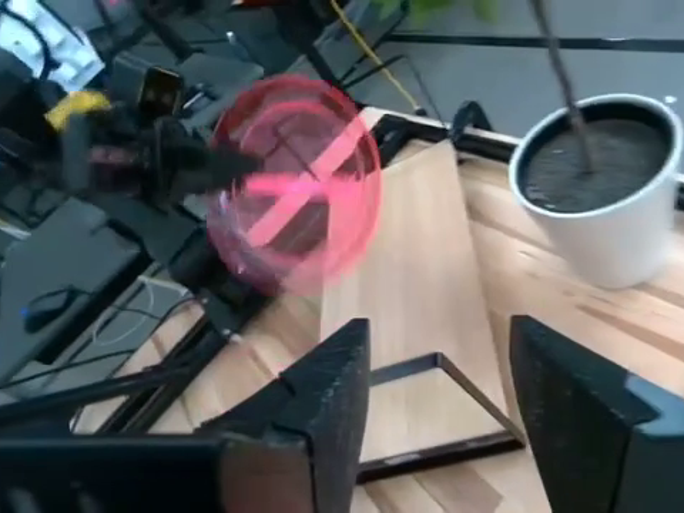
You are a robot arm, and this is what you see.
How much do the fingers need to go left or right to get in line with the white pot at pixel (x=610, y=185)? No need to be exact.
My estimate is 16 cm to the right.

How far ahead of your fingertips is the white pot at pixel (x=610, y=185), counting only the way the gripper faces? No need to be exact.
27 cm more.

